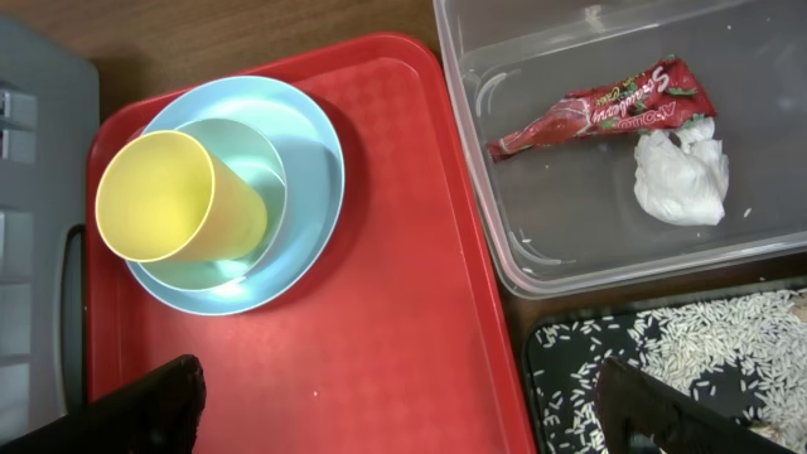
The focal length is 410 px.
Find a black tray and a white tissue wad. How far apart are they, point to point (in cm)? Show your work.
Black tray: pixel (556, 377), depth ≈ 25.2 cm
White tissue wad: pixel (681, 177), depth ≈ 23.6 cm
Difference in the image plane ≈ 13.9 cm
Depth difference = 25.2 - 23.6 = 1.6 cm
Straight-line distance = √(difference in the image plane² + depth difference²) = √(13.9² + 1.6²) = 14.0 cm
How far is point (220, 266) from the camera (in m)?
0.292
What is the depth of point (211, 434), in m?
0.282
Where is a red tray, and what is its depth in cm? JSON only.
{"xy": [380, 314], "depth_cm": 28.0}
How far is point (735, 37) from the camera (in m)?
0.277
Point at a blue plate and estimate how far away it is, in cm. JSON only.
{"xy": [323, 164], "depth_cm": 30.7}
